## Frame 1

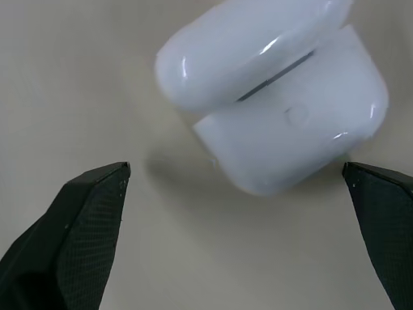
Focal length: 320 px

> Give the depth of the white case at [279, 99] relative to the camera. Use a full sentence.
From where the picture was taken, the white case at [279, 99] is about 3.5 inches away.
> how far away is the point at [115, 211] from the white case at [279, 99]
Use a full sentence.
The 3D distance between the white case at [279, 99] and the point at [115, 211] comes to 2.2 inches.
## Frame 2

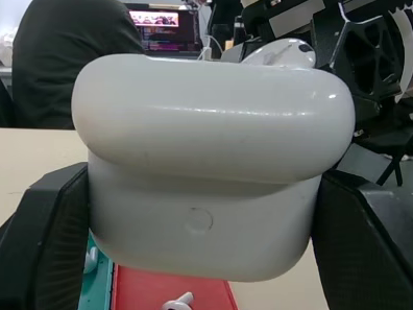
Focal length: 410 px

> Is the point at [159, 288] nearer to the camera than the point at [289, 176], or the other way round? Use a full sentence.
Of the point at [289, 176] and the point at [159, 288], the camera is closer to the point at [289, 176].
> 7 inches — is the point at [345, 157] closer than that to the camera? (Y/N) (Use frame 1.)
Y.
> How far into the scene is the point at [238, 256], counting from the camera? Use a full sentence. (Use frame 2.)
The distance from the camera to the point at [238, 256] comes out to 3.6 inches.
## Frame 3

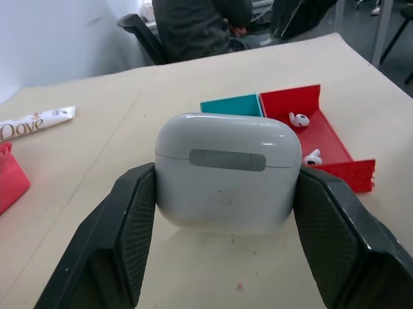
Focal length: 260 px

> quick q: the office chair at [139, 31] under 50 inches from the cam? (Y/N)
Y.
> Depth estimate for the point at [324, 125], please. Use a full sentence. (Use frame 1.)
Looking through the camera, the point at [324, 125] is about 3.5 inches away.
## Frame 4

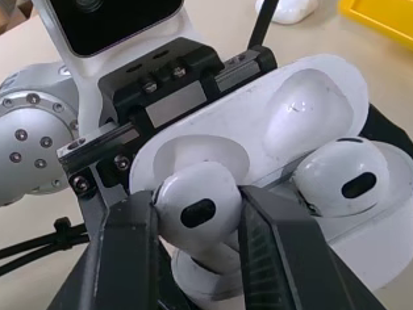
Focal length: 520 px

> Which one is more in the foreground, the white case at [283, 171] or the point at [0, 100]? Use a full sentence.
Weighing the white case at [283, 171] against the point at [0, 100] for camera distance, the nearer is the white case at [283, 171].
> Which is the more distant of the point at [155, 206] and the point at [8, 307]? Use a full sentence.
Of the point at [155, 206] and the point at [8, 307], the camera is farther from the point at [8, 307].
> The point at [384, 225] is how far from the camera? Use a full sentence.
The point at [384, 225] has a depth from the camera of 4.7 inches.
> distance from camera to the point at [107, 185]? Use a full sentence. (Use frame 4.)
The point at [107, 185] is at a depth of 6.1 inches.
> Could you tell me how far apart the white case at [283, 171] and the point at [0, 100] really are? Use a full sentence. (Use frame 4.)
The segment joining the white case at [283, 171] and the point at [0, 100] has a length of 6.6 inches.
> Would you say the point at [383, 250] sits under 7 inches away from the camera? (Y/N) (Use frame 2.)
Y.
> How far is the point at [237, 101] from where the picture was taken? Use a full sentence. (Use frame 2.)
The point at [237, 101] sits 3.0 inches from the camera.
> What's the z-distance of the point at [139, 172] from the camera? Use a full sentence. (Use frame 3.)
The point at [139, 172] has a depth from the camera of 3.5 inches.
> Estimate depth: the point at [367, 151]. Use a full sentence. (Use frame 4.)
The camera is separated from the point at [367, 151] by 4.6 inches.
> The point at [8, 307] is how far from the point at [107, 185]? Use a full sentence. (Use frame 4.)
The vector from the point at [107, 185] to the point at [8, 307] has a length of 6.9 inches.
